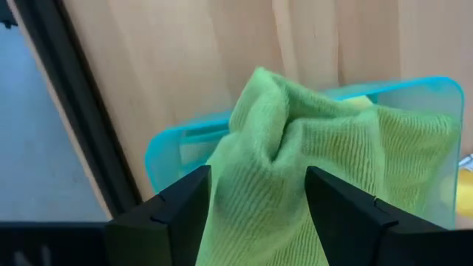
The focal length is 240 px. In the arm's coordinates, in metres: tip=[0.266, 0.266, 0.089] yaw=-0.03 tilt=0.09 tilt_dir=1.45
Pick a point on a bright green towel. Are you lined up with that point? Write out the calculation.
Bright green towel: pixel (295, 170)
Where the gripper would land: (260, 177)
Error right in the picture ~ 0.015 m
Error up in the picture ~ 0.004 m
Picture right, in the arm's axes = (cos(yaw), sin(yaw)) = (cos(-0.03), sin(-0.03)) = (1.000, -0.030)
Picture up, in the arm's axes = (-sin(yaw), cos(yaw)) = (0.030, 1.000)
Move = error right * picture right + error up * picture up = 0.015 * (1.000, -0.030) + 0.004 * (0.030, 1.000) = (0.015, 0.004) m
Target = tip + move = (0.266, 0.266) + (0.015, 0.004) = (0.281, 0.270) m
Length of the move = sqrt(0.015**2 + 0.004**2) = 0.016 m
Lined up (within 0.02 m)? 0.016 < 0.02, so yes
